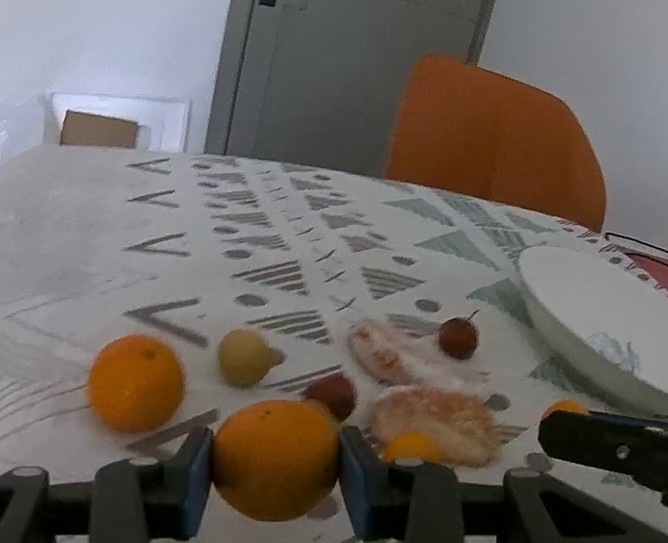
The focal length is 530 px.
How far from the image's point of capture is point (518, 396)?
29.9cm

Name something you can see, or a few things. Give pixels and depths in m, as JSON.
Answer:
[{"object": "orange chair", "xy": [489, 144], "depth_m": 0.920}]

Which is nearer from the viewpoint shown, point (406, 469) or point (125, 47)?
point (406, 469)

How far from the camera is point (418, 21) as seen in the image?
168.8 centimetres

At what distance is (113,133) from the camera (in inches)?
61.37

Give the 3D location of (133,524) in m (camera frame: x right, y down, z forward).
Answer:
(-0.031, 0.039, 0.072)

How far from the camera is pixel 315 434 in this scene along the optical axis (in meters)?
0.13

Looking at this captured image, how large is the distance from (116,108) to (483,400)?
1608 mm

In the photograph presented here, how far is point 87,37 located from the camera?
143.5cm

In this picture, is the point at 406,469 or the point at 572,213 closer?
the point at 406,469

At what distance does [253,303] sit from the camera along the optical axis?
31.2 centimetres

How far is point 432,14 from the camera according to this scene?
1.69 metres

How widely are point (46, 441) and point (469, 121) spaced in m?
0.85

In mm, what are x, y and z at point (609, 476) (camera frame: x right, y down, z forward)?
(158, 110, 254)

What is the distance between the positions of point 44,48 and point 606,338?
1.70 m

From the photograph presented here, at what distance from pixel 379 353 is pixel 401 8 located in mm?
1679

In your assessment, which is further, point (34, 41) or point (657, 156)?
point (34, 41)

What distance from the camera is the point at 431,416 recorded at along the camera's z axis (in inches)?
9.56
